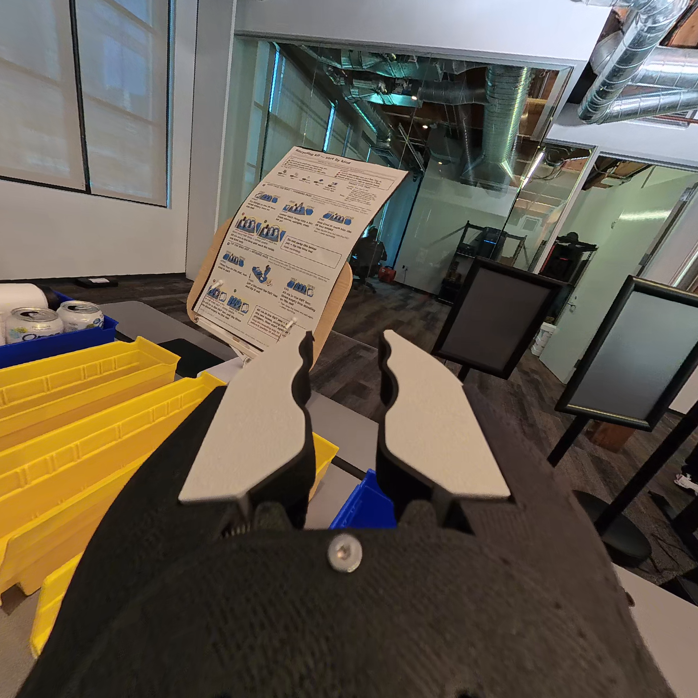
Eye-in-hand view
<question>Identify the one closer to the camera: the cans seen at (36, 324) or the spot at pixel (542, 221).</question>
<answer>The cans seen at (36, 324) sits closer.</answer>
<question>What's nearer the camera in this picture, the yellow bins seen at (75, 377) or the spot at pixel (322, 23)?</question>
<answer>Looks like the yellow bins seen at (75, 377).</answer>
<question>Tell me how far into the scene the instruction sheet seen at (294, 245) sits, measured from the camera. Use metres.</question>
<answer>That's 0.54 m.</answer>
